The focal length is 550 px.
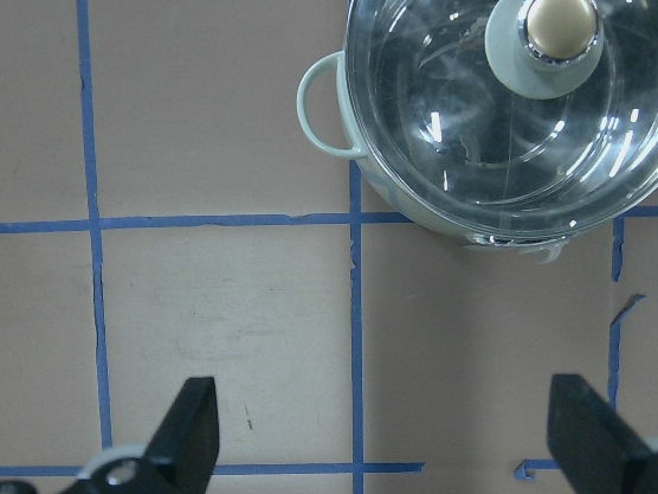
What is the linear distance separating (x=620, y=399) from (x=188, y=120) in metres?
0.474

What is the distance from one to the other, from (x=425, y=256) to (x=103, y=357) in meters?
0.314

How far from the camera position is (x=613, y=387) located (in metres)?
0.508

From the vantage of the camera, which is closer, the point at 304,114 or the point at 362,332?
the point at 304,114

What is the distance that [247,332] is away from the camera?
1.691 feet

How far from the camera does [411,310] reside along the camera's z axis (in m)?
0.509

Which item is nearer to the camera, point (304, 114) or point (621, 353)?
point (304, 114)

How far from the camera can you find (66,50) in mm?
500

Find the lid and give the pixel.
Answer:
(522,106)

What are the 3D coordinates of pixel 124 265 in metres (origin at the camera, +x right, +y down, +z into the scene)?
(-0.188, 0.018, 0.514)

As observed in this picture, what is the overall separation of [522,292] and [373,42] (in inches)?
10.46

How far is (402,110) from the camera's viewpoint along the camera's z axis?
17.55 inches

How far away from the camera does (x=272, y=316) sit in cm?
51.3

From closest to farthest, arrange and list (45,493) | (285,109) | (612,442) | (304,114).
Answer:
1. (612,442)
2. (304,114)
3. (285,109)
4. (45,493)

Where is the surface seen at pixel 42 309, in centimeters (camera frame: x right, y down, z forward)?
(-26.7, 5.8, 51.9)

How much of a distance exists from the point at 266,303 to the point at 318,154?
0.145 m

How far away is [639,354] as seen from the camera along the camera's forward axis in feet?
1.655

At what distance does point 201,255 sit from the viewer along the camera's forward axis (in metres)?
0.511
